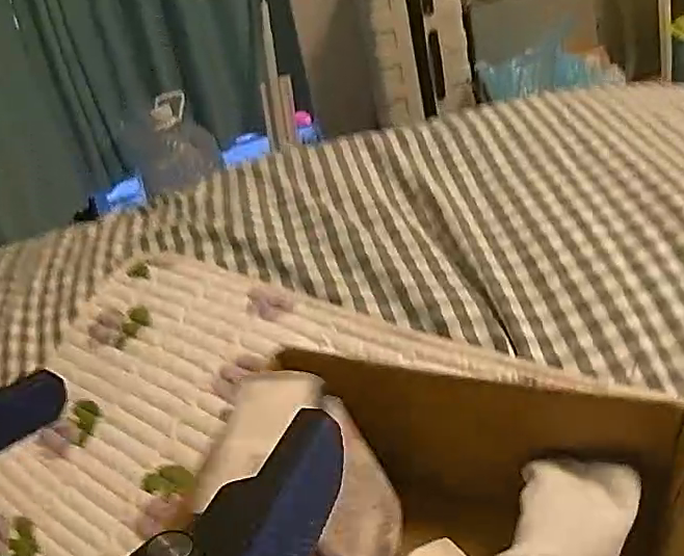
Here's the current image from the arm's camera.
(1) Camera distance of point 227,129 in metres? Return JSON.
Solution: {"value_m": 2.250}
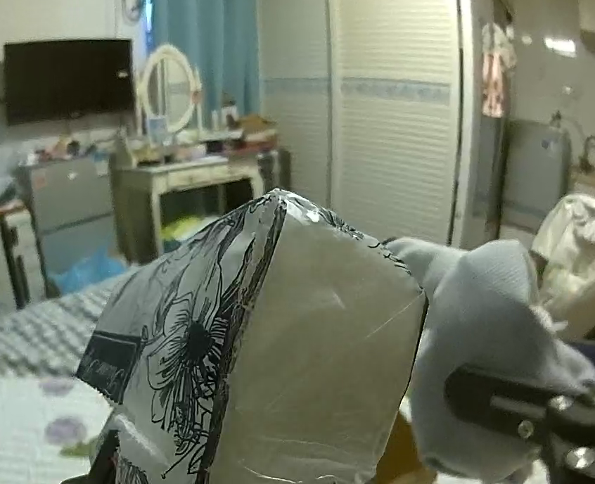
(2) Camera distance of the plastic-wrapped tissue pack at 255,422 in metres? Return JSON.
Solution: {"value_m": 0.063}
